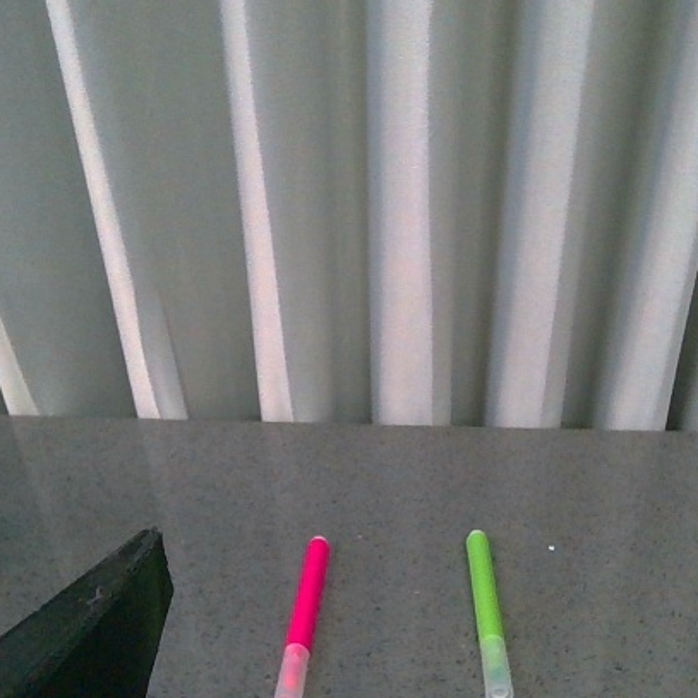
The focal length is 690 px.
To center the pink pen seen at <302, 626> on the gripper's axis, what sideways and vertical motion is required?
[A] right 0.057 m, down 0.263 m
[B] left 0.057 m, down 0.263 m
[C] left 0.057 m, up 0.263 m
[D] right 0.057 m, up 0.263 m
B
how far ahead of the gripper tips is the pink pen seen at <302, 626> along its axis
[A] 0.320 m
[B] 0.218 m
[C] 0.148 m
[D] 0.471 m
B
